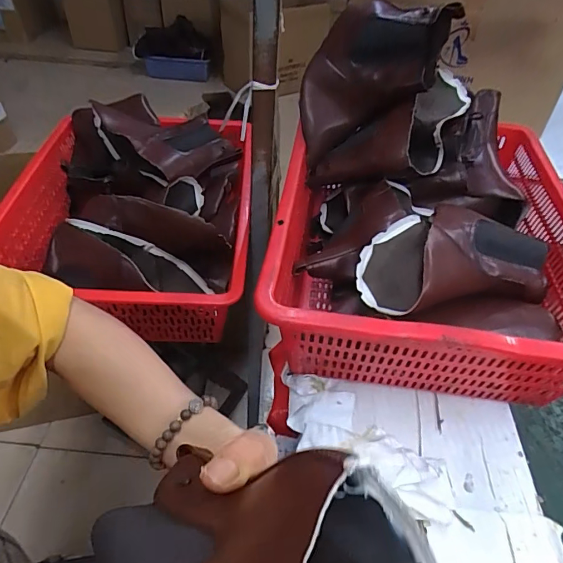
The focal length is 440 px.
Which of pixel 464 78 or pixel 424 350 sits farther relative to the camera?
pixel 464 78

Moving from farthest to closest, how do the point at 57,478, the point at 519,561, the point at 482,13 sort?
the point at 57,478 → the point at 482,13 → the point at 519,561

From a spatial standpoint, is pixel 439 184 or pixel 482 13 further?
pixel 482 13

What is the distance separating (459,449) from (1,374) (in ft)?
1.446

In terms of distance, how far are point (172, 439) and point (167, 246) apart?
37.4cm

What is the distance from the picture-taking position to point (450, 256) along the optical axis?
480mm

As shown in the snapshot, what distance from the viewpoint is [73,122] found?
83.1 cm

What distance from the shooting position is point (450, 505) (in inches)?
17.06

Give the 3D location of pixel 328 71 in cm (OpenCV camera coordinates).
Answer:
(6.6, -29.3, 60.4)

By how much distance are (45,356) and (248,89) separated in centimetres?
39.1

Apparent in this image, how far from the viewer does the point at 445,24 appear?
0.544 meters

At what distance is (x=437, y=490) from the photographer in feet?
1.438

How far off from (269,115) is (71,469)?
42.61 inches

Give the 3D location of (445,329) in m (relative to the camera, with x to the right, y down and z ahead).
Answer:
(0.147, 0.043, 0.390)

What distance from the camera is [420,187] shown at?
2.097 feet

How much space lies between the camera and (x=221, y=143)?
76.7cm

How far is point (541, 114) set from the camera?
3.019ft

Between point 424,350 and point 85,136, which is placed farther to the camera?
point 85,136

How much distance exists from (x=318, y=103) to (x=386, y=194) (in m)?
0.178

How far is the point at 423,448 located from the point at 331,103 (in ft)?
1.540

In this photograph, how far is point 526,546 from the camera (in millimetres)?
410

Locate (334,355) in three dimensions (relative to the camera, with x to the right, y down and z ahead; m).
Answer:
(0.057, 0.079, 0.472)

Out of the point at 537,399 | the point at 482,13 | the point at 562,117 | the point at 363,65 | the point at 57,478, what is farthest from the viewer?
the point at 57,478
